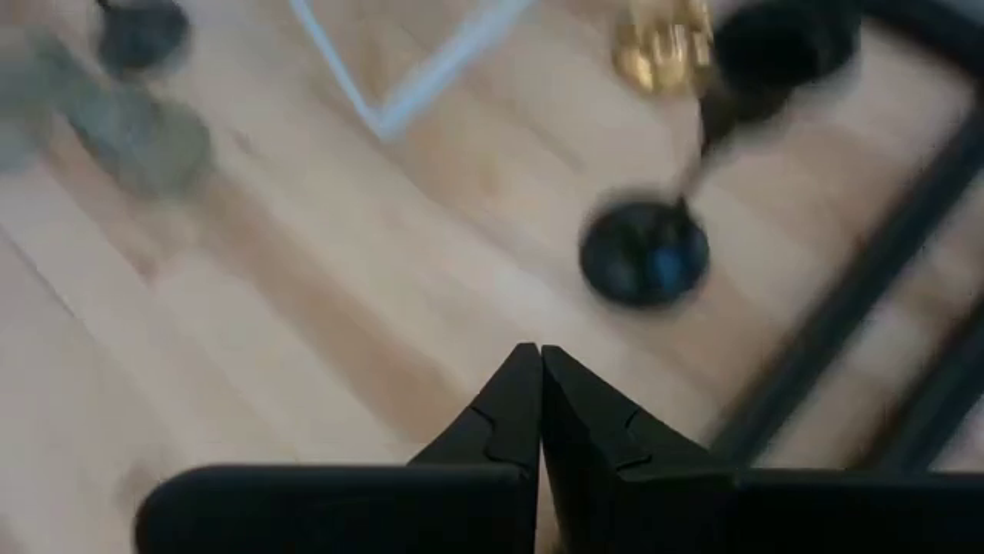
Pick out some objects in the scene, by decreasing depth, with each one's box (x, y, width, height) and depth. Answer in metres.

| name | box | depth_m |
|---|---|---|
| dark round object | [98, 0, 91, 77] | 0.339 |
| gold metal cup | [613, 0, 100, 95] | 0.295 |
| black goblet | [580, 0, 279, 308] | 0.260 |
| dark round object | [580, 200, 129, 109] | 0.260 |
| dark round object | [715, 0, 146, 94] | 0.117 |

